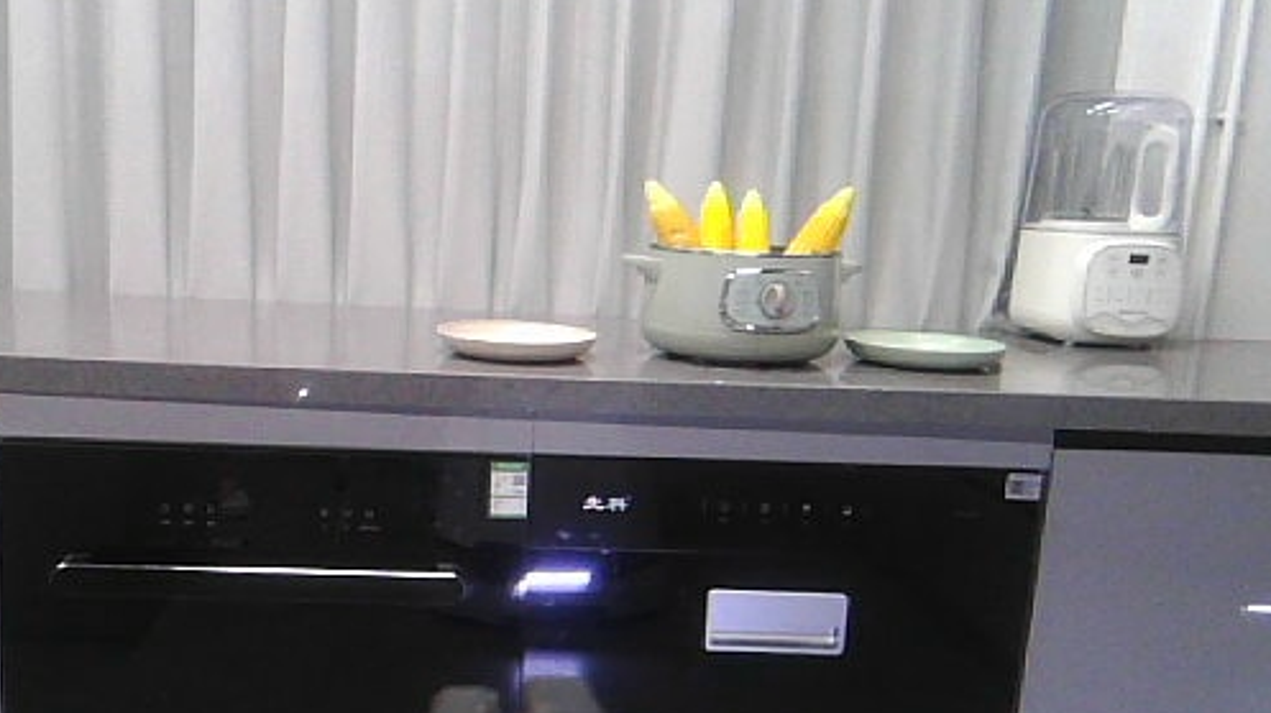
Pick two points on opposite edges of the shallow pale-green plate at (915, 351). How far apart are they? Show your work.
Actual size ≈ 17.6 cm
Opposite edges: (850, 351), (1003, 351)
Apparent size = 1003 - 850 = 153 px
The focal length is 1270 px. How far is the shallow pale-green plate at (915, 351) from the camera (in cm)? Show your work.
Distance from the camera = focal length · actual size / apparent size = 1270 · 17.6 / 153 = 146.1 cm
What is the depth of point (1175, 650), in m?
1.472
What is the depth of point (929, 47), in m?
1.916
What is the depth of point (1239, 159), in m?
1.963
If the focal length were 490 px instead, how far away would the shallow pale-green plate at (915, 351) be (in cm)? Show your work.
Distance from the camera = focal length · actual size / apparent size = 490 · 17.6 / 153 = 56.4 cm
